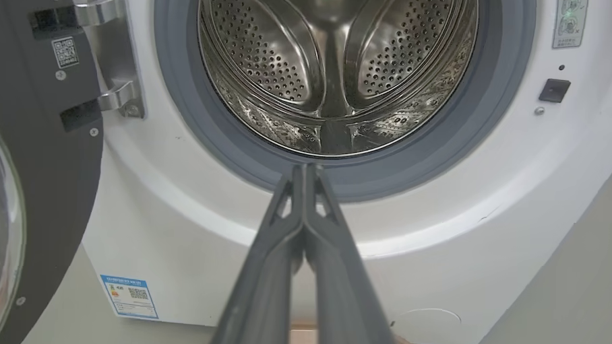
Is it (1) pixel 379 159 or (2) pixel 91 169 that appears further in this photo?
(1) pixel 379 159

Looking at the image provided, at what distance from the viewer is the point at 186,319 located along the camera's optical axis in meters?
0.56

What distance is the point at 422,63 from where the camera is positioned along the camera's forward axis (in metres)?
0.68

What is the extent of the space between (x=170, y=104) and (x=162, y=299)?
335mm

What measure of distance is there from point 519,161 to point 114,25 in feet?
1.40

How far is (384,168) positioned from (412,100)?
1.163ft

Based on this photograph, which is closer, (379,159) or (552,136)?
(552,136)

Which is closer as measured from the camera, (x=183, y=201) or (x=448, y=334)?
(x=183, y=201)

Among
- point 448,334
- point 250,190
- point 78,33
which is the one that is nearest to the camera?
point 78,33

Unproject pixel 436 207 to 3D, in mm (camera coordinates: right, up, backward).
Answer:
(158, -44, -403)

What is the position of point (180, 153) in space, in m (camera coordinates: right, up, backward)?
(-0.143, 0.021, -0.378)

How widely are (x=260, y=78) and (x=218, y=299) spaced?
0.46m

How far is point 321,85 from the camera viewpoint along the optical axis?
0.72 metres

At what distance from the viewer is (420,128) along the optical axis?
0.41 m

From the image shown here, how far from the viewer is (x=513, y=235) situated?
39.8 centimetres

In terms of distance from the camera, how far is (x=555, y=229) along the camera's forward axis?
1.273 feet

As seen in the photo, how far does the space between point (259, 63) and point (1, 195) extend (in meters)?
0.59

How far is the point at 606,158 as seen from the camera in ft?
1.07

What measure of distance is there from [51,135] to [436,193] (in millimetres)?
384

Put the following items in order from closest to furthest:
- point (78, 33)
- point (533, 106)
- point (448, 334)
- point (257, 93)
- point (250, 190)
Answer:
point (78, 33)
point (533, 106)
point (250, 190)
point (448, 334)
point (257, 93)

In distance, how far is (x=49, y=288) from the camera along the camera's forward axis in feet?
1.00

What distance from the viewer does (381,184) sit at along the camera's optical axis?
38.4cm

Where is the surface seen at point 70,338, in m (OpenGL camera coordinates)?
(-0.393, -0.279, -0.557)
